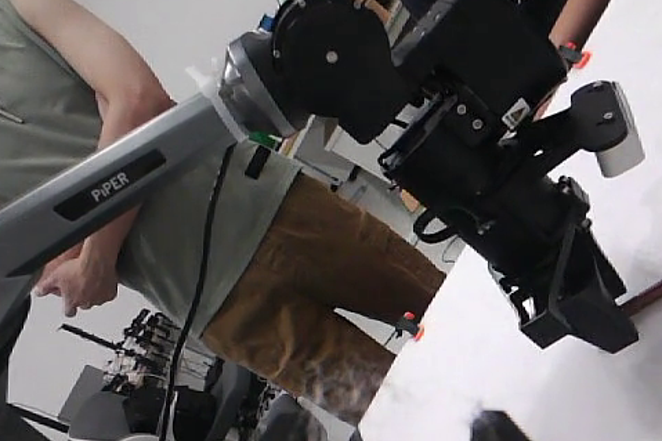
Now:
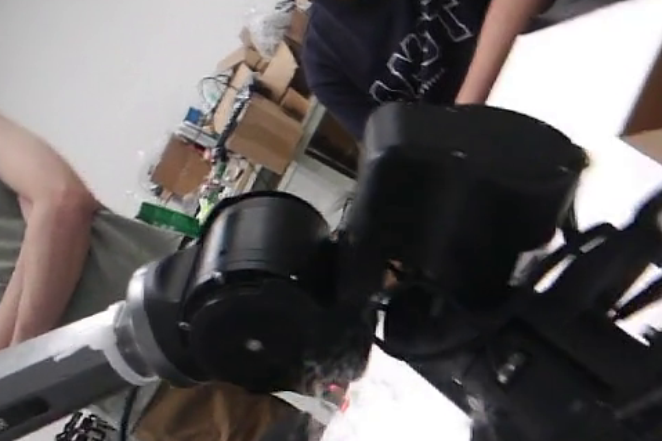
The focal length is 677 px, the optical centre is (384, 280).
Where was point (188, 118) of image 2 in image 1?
[262, 20]
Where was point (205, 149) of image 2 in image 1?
hidden
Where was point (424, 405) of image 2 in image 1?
[506, 347]
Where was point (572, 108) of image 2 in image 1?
out of view
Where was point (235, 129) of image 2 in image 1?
hidden
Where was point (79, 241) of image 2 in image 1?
hidden
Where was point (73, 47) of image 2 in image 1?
out of view
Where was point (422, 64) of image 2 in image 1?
out of view
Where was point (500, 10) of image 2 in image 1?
out of view
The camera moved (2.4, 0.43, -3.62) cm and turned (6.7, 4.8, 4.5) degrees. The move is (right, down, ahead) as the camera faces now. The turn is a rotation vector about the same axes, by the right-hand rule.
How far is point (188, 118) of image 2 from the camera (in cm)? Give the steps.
In image 1: (262, 20)
Lens distortion: small
Without the rotation = (262, 20) rotated by (-6.7, -4.8, -4.5) degrees = (191, 115)
Parallax in x = 191 - 188 = 3 px, too small to triangulate
Depth ≈ 304.6 cm
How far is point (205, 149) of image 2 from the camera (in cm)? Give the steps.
In image 1: hidden, so can't triangulate
Depth ≈ 298.7 cm
